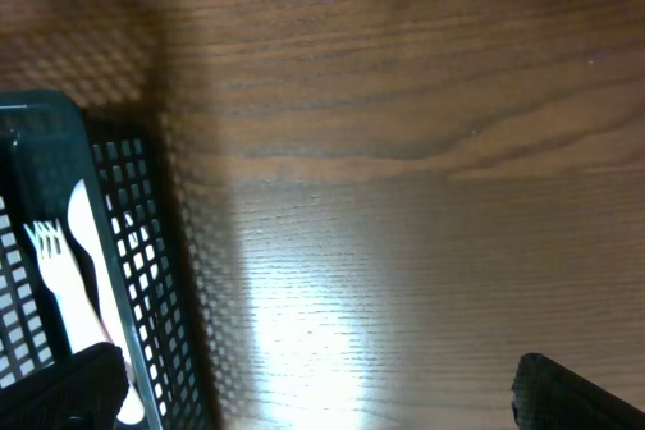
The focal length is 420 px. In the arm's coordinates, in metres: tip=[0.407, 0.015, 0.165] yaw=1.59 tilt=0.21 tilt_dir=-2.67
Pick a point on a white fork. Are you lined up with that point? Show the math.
White fork: pixel (59, 270)
Going straight down, the gripper lands at: (343, 217)
Error right in the image ≈ -0.189 m
Error up in the image ≈ -0.037 m
Image right, in the arm's axes = (cos(yaw), sin(yaw)) = (cos(1.59), sin(1.59)) = (-0.019, 1.000)
Image up, in the arm's axes = (-sin(yaw), cos(yaw)) = (-1.000, -0.019)
Move = error right × image right + error up × image up = -0.189 × (-0.019, 1.000) + (-0.037) × (-1.000, -0.019) = (0.041, -0.188) m
Goal = tip + move = (0.407, 0.015) + (0.041, -0.188) = (0.448, -0.173) m
Length of the move = √(0.041² + (-0.188)²) = 0.192 m
Lined up (within 0.02 m)? 0.192 ≥ 0.02, so no
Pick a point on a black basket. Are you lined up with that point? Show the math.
Black basket: pixel (3, 151)
Going straight down, the gripper lands at: (343, 217)
Error right in the image ≈ -0.220 m
Error up in the image ≈ 0.041 m
Image right, in the arm's axes = (cos(yaw), sin(yaw)) = (cos(1.59), sin(1.59)) = (-0.019, 1.000)
Image up, in the arm's axes = (-sin(yaw), cos(yaw)) = (-1.000, -0.019)
Move = error right × image right + error up × image up = -0.220 × (-0.019, 1.000) + 0.041 × (-1.000, -0.019) = (-0.037, -0.221) m
Goal = tip + move = (0.407, 0.015) + (-0.037, -0.221) = (0.370, -0.206) m
Length of the move = √((-0.037)² + (-0.221)²) = 0.224 m
Lined up (within 0.02 m)? 0.224 ≥ 0.02, so no
